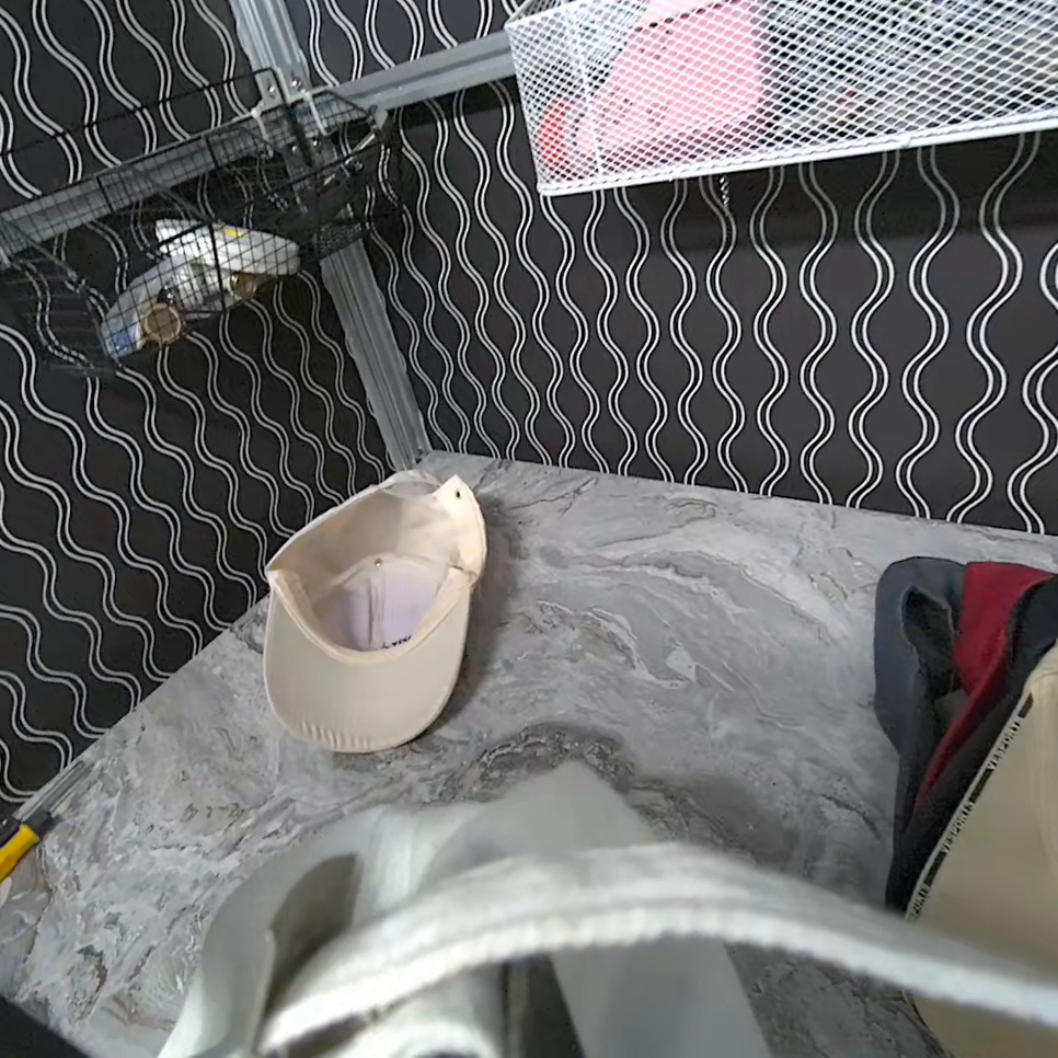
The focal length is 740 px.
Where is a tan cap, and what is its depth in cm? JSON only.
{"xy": [377, 575], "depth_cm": 78.4}
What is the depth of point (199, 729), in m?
0.687
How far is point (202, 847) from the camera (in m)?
0.576
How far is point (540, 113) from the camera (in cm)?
53.5
